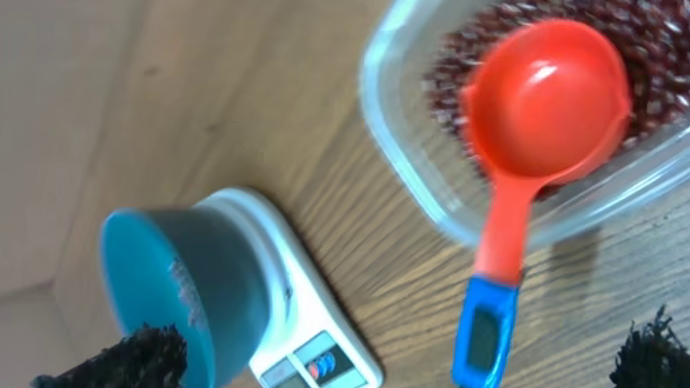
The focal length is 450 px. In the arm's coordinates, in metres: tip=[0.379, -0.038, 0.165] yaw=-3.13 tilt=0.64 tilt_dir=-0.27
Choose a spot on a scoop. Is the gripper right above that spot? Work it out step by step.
Scoop: pixel (548, 100)
Going straight down, the gripper lands at: (552, 226)
Gap right in the image ≈ -0.014 m
Gap up in the image ≈ 0.046 m
Image right, in the arm's axes = (cos(yaw), sin(yaw)) = (cos(-3.13), sin(-3.13)) = (-1.000, -0.012)
Image up, in the arm's axes = (-sin(yaw), cos(yaw)) = (0.012, -1.000)
Move = gap right · image right + gap up · image up = -0.014 · (-1.000, -0.012) + 0.046 · (0.012, -1.000) = (0.015, -0.046) m
New position = tip + move = (0.379, -0.038) + (0.015, -0.046) = (0.394, -0.084) m
Length of the move = √(0.015² + (-0.046)²) = 0.048 m
Lined up (within 0.02 m)? 0.048 ≥ 0.02, so no
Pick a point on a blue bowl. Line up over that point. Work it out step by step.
Blue bowl: pixel (180, 264)
Going straight down, the gripper lands at: (552, 226)
Gap right in the image ≈ -0.235 m
Gap up in the image ≈ -0.068 m
Image right, in the arm's axes = (cos(yaw), sin(yaw)) = (cos(-3.13), sin(-3.13)) = (-1.000, -0.012)
Image up, in the arm's axes = (-sin(yaw), cos(yaw)) = (0.012, -1.000)
Move = gap right · image right + gap up · image up = -0.235 · (-1.000, -0.012) + (-0.068) · (0.012, -1.000) = (0.234, 0.071) m
New position = tip + move = (0.379, -0.038) + (0.234, 0.071) = (0.613, 0.033) m
Length of the move = √(0.234² + 0.071²) = 0.245 m
Lined up already (within 0.02 m)? 0.245 ≥ 0.02, so no
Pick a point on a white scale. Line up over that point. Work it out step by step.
White scale: pixel (315, 367)
Going straight down, the gripper lands at: (552, 226)
Gap right in the image ≈ -0.203 m
Gap up in the image ≈ -0.187 m
Image right, in the arm's axes = (cos(yaw), sin(yaw)) = (cos(-3.13), sin(-3.13)) = (-1.000, -0.012)
Image up, in the arm's axes = (-sin(yaw), cos(yaw)) = (0.012, -1.000)
Move = gap right · image right + gap up · image up = -0.203 · (-1.000, -0.012) + (-0.187) · (0.012, -1.000) = (0.201, 0.189) m
New position = tip + move = (0.379, -0.038) + (0.201, 0.189) = (0.580, 0.151) m
Length of the move = √(0.201² + 0.189²) = 0.276 m
Lined up already (within 0.02 m)? 0.276 ≥ 0.02, so no
